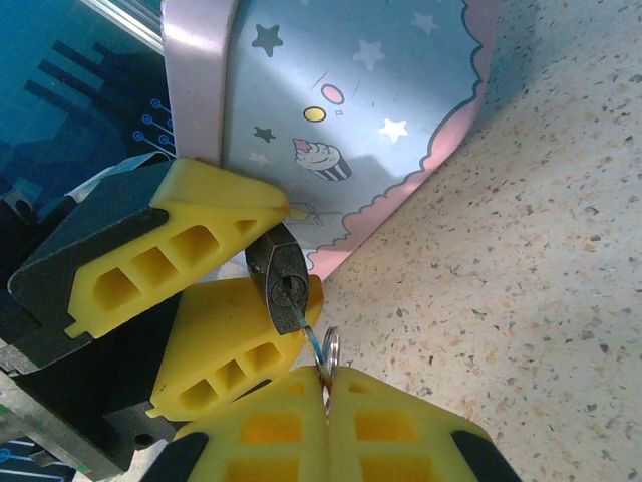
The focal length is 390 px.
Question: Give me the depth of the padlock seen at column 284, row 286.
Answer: Maybe 11.4 cm.

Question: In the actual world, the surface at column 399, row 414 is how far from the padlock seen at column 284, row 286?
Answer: 5.4 cm or so.

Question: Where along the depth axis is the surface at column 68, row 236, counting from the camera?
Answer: It's about 9.7 cm away.

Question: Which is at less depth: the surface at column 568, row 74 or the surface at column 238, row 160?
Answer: The surface at column 238, row 160 is the nearer one.

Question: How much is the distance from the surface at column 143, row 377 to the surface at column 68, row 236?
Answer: About 5.2 cm, straight-line.

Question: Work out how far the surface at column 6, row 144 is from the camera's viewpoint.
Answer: About 58.4 cm.

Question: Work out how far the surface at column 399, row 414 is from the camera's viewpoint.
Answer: Somewhere near 7.1 cm.

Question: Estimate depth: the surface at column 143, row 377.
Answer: Around 12.3 cm.

